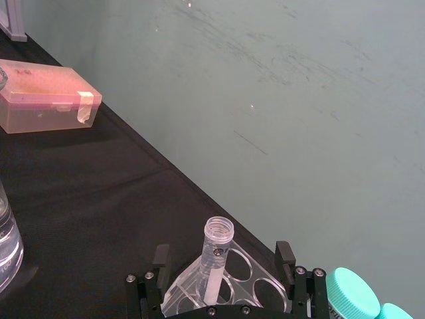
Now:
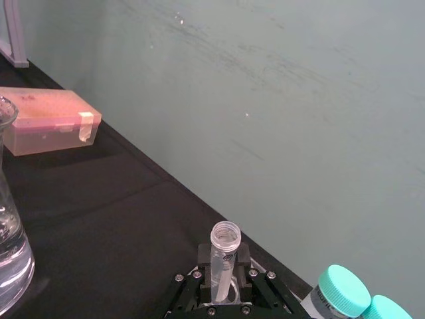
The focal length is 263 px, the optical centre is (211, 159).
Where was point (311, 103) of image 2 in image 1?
[319, 98]
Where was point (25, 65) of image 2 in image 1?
[23, 39]
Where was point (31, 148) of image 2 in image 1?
[25, 126]
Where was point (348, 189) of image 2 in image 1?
[349, 188]
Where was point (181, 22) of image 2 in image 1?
[189, 5]
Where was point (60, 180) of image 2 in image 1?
[54, 162]
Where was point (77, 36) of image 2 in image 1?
[80, 14]
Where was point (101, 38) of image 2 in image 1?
[105, 17]
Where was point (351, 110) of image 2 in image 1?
[359, 108]
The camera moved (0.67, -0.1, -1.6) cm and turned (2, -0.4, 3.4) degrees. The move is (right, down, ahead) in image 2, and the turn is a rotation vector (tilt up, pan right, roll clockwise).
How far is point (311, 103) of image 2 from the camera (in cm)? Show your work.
Match in image 1: (319, 98)
Lens distortion: small
Without the rotation = (319, 98) rotated by (-2, 0.4, -3.4) degrees = (317, 101)
Shift in x = 317 - 311 = 6 px, too small to triangulate
Estimated depth ≈ 63.6 cm
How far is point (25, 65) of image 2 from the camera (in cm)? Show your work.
Match in image 1: (23, 39)
Lens distortion: small
Without the rotation = (23, 39) rotated by (-2, 0.4, -3.4) degrees = (22, 61)
Shift in y = 61 - 65 = -4 px, too small to triangulate
Estimated depth ≈ 52.7 cm
